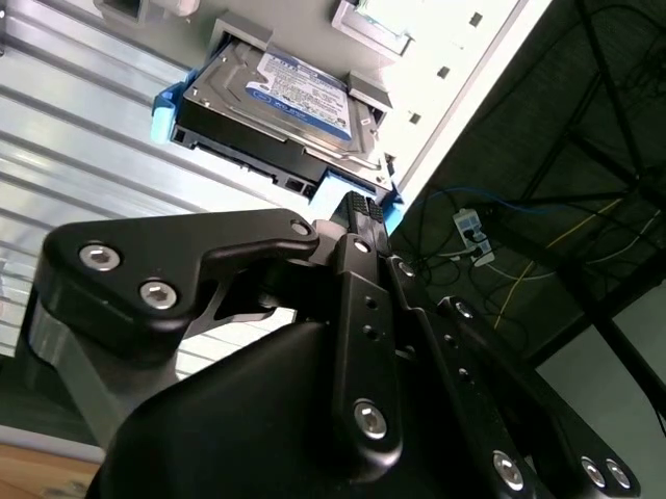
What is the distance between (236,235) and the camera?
9.8 cm

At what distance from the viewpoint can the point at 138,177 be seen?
35.6cm

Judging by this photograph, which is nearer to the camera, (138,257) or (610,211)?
(138,257)

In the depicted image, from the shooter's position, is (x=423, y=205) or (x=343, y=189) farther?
(x=423, y=205)

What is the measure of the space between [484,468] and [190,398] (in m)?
0.047

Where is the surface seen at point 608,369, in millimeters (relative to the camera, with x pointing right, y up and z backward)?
(994, -439, -1464)

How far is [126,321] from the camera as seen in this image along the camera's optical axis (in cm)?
6.6

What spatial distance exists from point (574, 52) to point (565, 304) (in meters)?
0.915

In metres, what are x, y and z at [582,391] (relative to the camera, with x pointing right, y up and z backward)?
(0.946, -0.544, -1.539)

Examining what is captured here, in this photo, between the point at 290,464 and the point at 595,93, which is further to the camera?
the point at 595,93

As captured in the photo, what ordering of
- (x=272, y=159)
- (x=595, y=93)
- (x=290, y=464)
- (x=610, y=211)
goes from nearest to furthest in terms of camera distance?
(x=290, y=464) < (x=272, y=159) < (x=595, y=93) < (x=610, y=211)

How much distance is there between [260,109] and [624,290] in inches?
64.68

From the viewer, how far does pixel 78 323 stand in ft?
0.228

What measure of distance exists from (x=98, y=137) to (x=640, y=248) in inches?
65.74

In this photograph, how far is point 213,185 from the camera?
362 mm

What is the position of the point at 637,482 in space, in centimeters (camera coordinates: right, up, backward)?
(6.3, -4.8, -8.4)

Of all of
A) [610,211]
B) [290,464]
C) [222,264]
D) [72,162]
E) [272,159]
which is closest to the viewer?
[290,464]

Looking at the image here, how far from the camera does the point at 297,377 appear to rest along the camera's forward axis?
76 mm

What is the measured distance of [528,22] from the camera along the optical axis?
0.290m

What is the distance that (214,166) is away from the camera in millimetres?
352

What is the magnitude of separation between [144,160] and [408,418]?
0.337 metres

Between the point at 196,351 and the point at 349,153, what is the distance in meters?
0.378

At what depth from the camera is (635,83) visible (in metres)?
1.096
